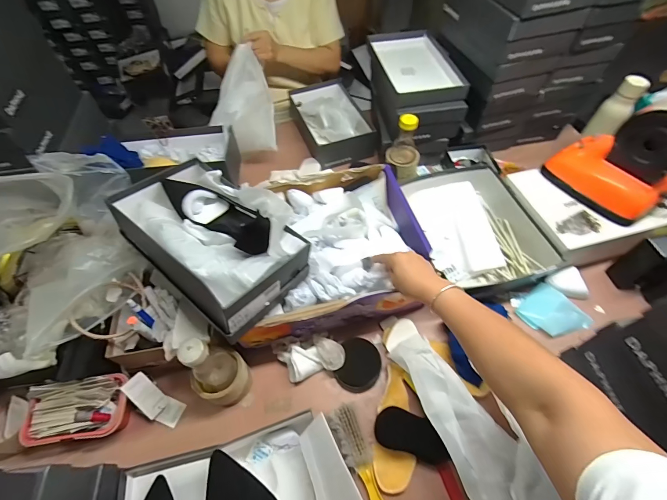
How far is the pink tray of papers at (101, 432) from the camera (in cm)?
57.5
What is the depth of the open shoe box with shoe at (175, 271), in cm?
57.0
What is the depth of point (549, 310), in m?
0.68
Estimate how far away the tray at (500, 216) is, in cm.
77.4
